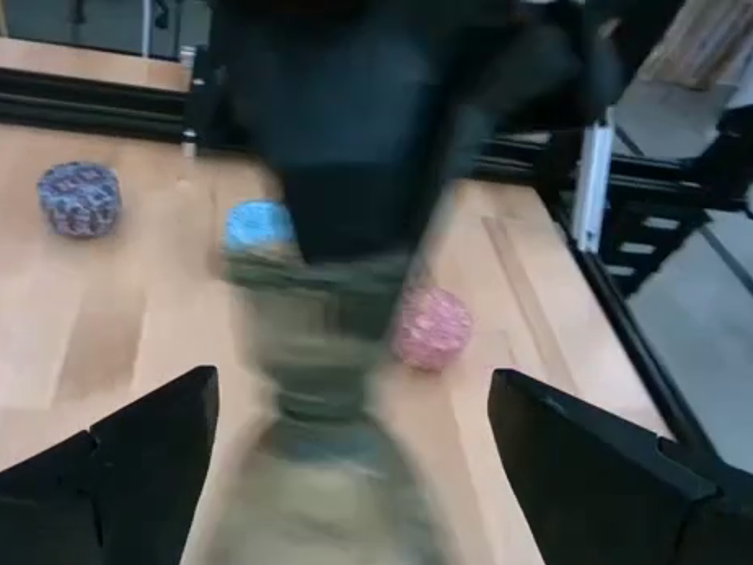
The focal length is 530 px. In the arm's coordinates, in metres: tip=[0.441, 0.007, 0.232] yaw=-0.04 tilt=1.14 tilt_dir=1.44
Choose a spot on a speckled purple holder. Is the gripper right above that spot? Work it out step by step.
Speckled purple holder: at (79, 189)
Where the gripper would land: (349, 396)
Gap right in the picture ≈ -0.163 m
Gap up in the picture ≈ 0.303 m
Picture right, in the arm's axes = (cos(yaw), sin(yaw)) = (cos(-0.04), sin(-0.04)) = (0.999, -0.040)
Picture up, in the arm's axes = (-sin(yaw), cos(yaw)) = (0.040, 0.999)
Move = gap right × picture right + gap up × picture up = -0.163 × (0.999, -0.040) + 0.303 × (0.040, 0.999) = (-0.151, 0.309) m
New position = tip + move = (0.441, 0.007) + (-0.151, 0.309) = (0.290, 0.316) m
Distance to move = √((-0.151)² + 0.309²) = 0.344 m
Lined up (within 0.02 m)? 0.344 ≥ 0.02, so no
